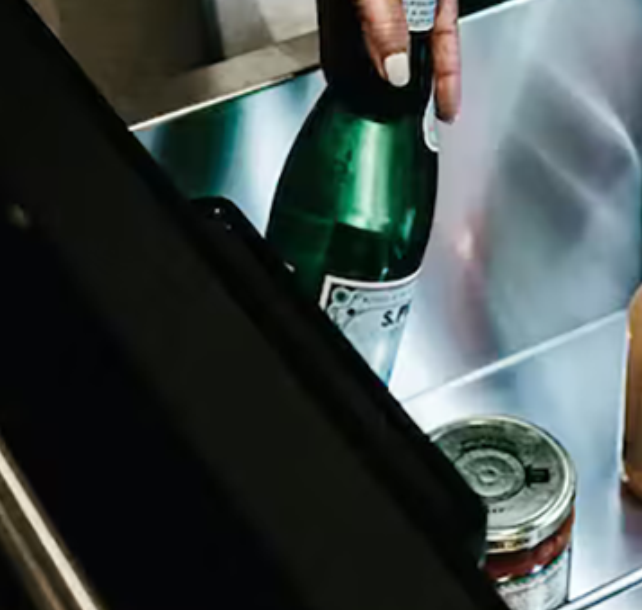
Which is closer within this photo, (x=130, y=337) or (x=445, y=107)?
(x=130, y=337)

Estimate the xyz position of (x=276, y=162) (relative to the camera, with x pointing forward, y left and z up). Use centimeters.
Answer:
(93, 2, 7)

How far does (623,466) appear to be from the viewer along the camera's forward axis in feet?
3.27

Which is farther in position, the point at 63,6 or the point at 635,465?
the point at 63,6

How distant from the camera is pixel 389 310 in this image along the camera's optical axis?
88cm

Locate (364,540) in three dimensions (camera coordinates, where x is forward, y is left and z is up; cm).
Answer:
(51, -1, -7)

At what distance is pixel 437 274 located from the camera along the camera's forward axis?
1.02 metres

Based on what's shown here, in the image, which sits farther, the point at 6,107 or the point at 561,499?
the point at 561,499

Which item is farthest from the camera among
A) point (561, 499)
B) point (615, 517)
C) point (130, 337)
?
point (615, 517)

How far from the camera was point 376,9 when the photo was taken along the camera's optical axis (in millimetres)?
832

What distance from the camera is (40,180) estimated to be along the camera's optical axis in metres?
0.64

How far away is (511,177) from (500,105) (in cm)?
5

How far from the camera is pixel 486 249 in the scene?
103 cm

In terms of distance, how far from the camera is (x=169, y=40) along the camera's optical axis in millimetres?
1303

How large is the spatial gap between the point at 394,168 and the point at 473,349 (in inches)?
7.2

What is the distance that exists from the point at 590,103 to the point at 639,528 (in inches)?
9.3

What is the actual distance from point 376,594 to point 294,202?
44cm

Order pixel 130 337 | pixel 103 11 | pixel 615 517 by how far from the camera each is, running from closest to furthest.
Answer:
pixel 130 337 < pixel 615 517 < pixel 103 11

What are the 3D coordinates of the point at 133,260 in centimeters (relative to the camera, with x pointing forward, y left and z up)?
(61, 6, 1)

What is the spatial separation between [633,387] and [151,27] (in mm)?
499

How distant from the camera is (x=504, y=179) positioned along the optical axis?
102 cm

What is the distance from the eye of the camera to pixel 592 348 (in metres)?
1.06

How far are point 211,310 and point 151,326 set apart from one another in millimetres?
21
